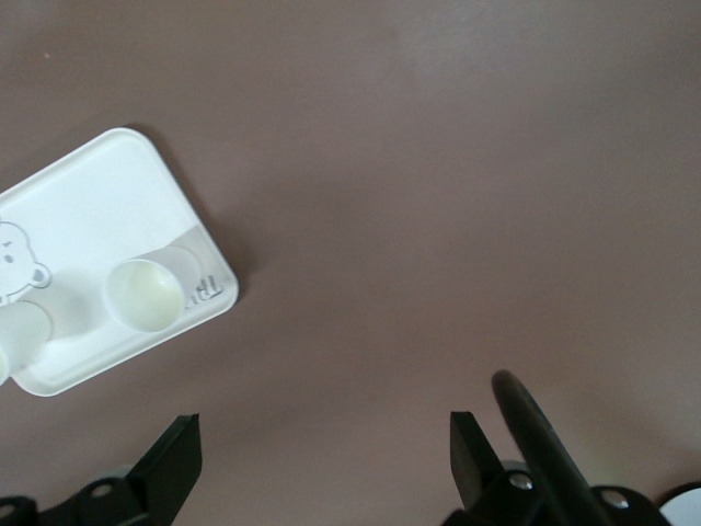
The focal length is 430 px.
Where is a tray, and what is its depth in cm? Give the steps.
Position in the image: (100, 197)
Edges: (40, 171), (131, 356)
Size in pixels = √((131 - 40)² + (356 - 171)²) = 206 px
Real size ≈ 22.9 cm
Depth = focal length × real size / size in pixels = 430 × 22.9 / 206 = 47.8 cm
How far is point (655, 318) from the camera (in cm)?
48.9
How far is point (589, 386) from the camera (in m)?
0.519
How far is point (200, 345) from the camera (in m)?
0.507
